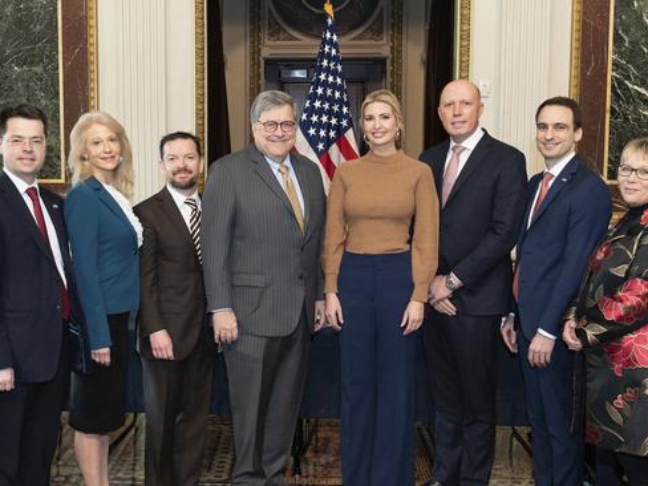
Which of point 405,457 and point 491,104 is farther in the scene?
point 491,104

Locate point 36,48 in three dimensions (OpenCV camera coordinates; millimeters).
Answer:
(-2235, -1513, 5302)

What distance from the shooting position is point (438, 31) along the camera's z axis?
6321mm

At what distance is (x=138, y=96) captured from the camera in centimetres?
538

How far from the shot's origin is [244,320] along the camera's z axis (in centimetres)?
252

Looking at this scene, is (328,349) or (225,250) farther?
(328,349)

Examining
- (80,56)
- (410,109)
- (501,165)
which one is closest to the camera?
(501,165)

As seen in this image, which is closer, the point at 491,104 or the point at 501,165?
the point at 501,165

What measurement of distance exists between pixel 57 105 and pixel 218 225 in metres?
3.48

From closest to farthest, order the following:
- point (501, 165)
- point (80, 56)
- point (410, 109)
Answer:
point (501, 165) < point (80, 56) < point (410, 109)

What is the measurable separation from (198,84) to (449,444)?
146 inches

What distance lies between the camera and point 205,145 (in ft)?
18.2

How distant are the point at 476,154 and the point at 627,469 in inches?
48.3

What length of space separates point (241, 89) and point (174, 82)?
10.2 feet

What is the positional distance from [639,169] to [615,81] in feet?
11.5

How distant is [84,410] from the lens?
246cm

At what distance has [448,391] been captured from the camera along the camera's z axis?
9.33 ft

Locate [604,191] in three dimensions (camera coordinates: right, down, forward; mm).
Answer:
(1019, -186, 2594)

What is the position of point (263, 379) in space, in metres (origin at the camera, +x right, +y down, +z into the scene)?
(-0.22, 0.50, 2.56)

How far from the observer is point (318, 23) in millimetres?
8384

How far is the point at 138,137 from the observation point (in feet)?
17.8

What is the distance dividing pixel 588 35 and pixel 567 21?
195 mm

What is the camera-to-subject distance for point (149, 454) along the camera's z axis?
8.51 ft
